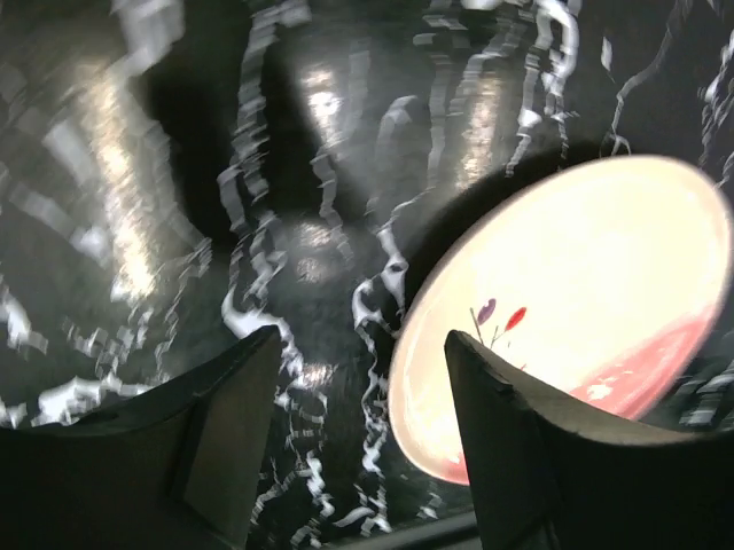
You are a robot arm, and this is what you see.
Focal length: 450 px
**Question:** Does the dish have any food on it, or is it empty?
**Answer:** The dish looks empty in the part that can be seen.

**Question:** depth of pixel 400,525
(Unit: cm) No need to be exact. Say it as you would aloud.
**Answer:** Thirty centimetres.

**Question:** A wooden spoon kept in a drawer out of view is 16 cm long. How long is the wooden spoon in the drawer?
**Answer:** The wooden spoon is 16 cm long.

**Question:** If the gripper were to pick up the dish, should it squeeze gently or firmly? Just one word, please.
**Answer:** Gently

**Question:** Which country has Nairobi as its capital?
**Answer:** Kenya

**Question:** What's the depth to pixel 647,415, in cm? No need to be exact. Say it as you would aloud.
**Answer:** Thirty-three centimetres.

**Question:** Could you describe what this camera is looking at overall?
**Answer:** The camera looks down at a shiny black surface with white, marble-like veins and bright reflections. An oval-looking cream and pink dish with a small floral design lies on the right. Two dark gripper fingers reach in from the bottom edge.

